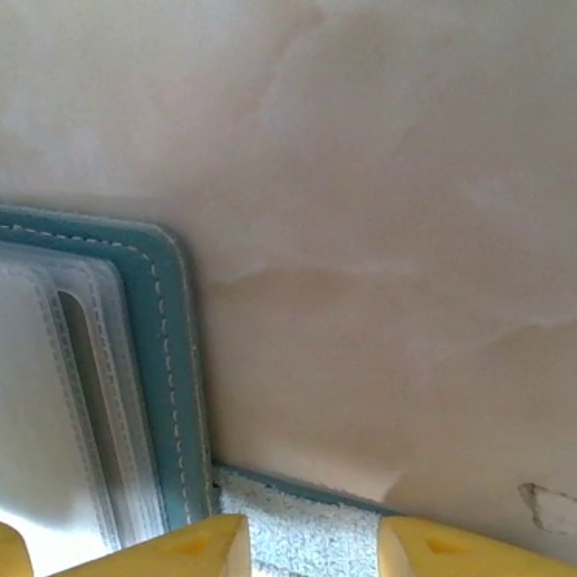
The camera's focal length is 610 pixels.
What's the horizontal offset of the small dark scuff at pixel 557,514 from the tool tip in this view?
right by 0.031 m
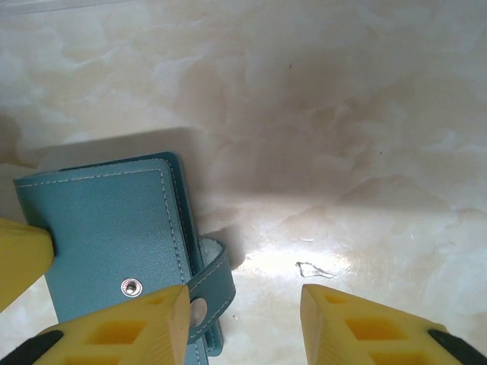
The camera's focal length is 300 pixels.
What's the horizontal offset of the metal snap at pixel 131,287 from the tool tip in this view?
left by 0.049 m
